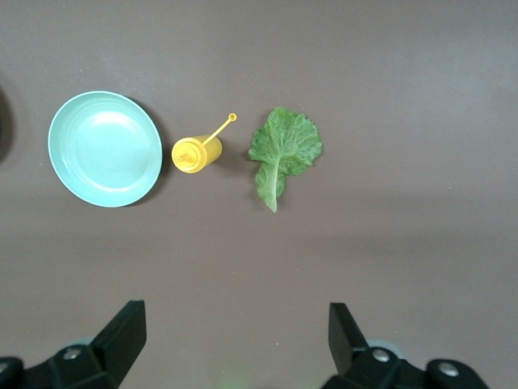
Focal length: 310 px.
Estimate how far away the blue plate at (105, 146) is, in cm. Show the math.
True size ≈ 19.8 cm
Edge pixels: (62, 105), (147, 191)
Apparent size = √((147 - 62)² + (191 - 105)²) = 121 px
Depth = focal length × true size / apparent size = 310 × 19.8 / 121 = 50.7 cm
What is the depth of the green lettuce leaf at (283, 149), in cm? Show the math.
True size ≈ 13.7 cm
Edge pixels: (257, 183), (307, 119)
Apparent size = √((307 - 257)² + (183 - 119)²) = 81 px
Depth = focal length × true size / apparent size = 310 × 13.7 / 81 = 52.4 cm
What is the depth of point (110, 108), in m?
0.534
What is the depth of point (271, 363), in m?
0.651
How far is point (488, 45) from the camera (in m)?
0.504
